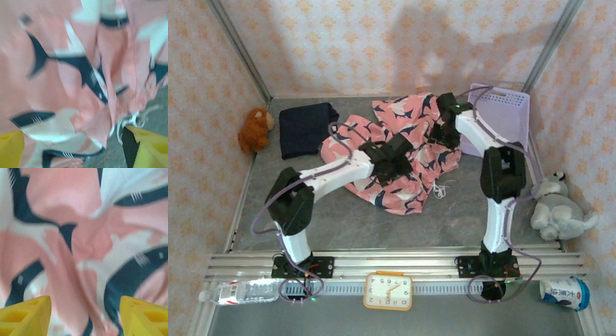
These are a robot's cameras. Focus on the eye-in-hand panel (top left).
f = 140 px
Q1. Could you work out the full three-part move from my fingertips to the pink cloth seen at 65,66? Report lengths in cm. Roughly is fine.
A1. left 1 centimetre, up 1 centimetre, forward 10 centimetres

